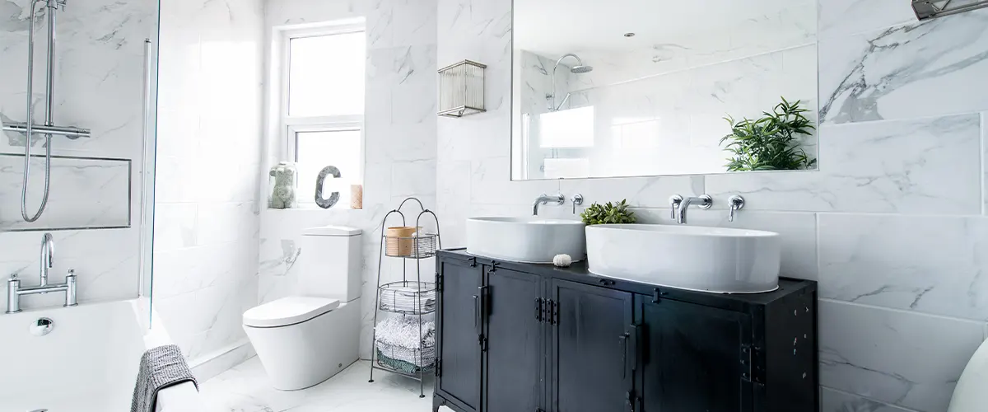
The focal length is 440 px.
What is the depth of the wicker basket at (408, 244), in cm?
256.2
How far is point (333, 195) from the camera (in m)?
3.107
